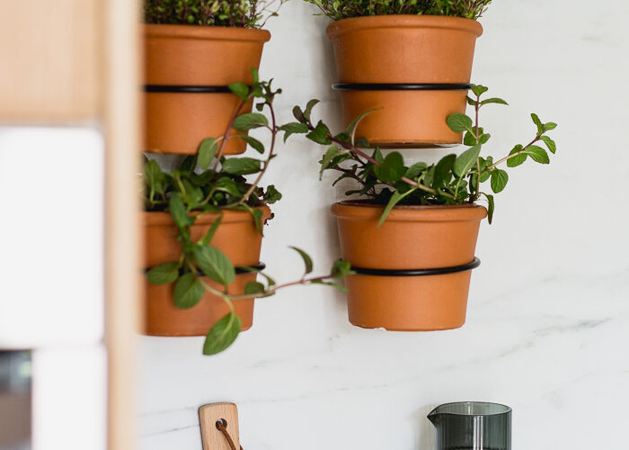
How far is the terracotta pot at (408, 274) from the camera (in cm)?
138.2
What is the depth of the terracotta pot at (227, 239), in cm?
130.4
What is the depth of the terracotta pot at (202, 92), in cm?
130.4
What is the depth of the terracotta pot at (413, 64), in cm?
137.5
